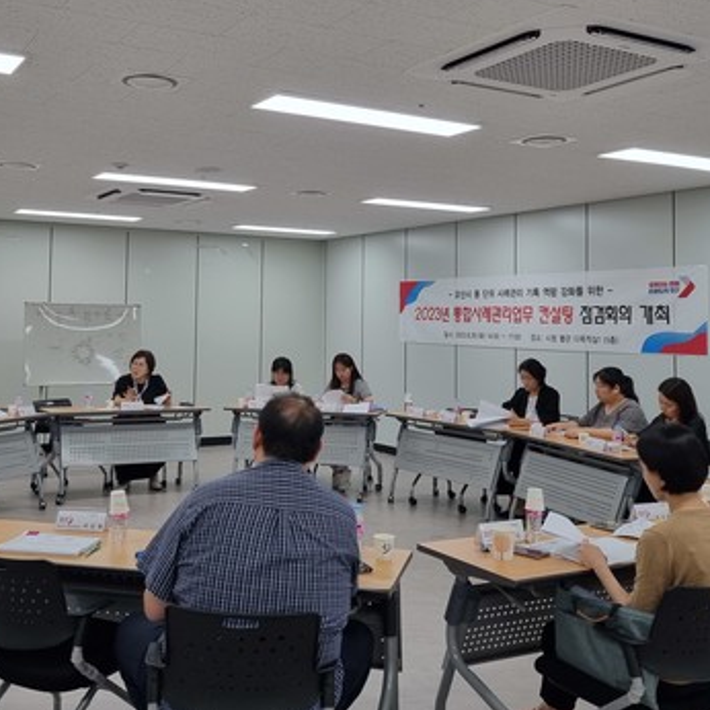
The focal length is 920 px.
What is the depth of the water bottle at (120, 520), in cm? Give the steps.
Endpoints: (120, 487), (116, 545)
Physical size ≈ 20.2 cm
Apparent size = √((120 - 116)² + (545 - 487)²) = 58 px
Distance from the camera = focal length × physical size / apparent size = 920 × 20.2 / 58 = 320.4 cm
